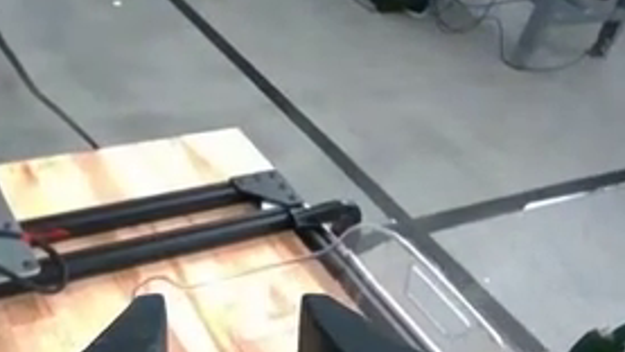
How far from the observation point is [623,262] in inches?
95.71

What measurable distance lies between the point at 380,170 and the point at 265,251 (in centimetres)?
178.4

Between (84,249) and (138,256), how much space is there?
5.2cm

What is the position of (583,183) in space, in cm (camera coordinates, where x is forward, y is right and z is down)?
(277.3, 92.3, 3.2)

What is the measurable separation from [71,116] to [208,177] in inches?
64.64

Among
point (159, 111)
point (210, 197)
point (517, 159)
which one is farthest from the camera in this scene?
point (517, 159)

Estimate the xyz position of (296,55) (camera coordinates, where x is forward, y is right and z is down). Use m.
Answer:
(3.055, -0.080, -0.490)

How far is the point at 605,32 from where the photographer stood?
375.8 centimetres

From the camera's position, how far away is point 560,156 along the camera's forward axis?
289.0cm

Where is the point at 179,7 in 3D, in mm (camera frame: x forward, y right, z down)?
(3157, -583, -726)

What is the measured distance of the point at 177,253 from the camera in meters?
0.71

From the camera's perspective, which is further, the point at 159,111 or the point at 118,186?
the point at 159,111

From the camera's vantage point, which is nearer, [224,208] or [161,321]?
[161,321]

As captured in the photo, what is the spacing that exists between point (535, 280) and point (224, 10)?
69.28 inches

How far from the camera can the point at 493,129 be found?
2946mm

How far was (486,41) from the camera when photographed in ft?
11.87

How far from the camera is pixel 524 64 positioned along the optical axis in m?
3.52

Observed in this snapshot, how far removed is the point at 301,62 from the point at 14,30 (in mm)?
1127

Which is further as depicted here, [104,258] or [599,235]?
[599,235]

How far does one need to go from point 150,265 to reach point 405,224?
1.66m

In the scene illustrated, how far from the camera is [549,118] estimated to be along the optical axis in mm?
3134

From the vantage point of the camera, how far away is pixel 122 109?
2.41m

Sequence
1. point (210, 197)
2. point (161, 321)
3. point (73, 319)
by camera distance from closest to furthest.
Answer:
point (161, 321)
point (73, 319)
point (210, 197)
